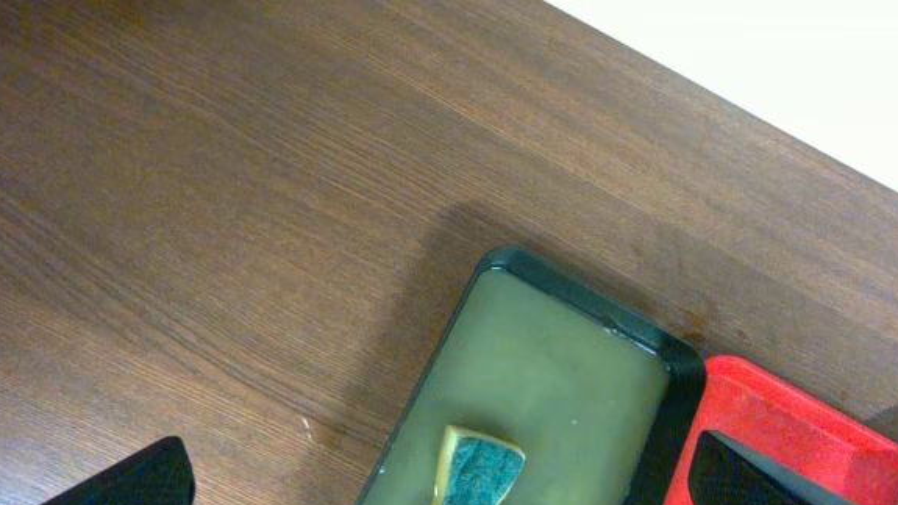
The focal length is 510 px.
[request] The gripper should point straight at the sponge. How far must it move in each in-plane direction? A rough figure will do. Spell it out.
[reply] Two centimetres to the right, then nineteen centimetres down
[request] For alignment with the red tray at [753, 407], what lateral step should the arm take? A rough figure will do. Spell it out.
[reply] Twenty-five centimetres to the right
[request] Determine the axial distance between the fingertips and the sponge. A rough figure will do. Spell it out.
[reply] Eighteen centimetres
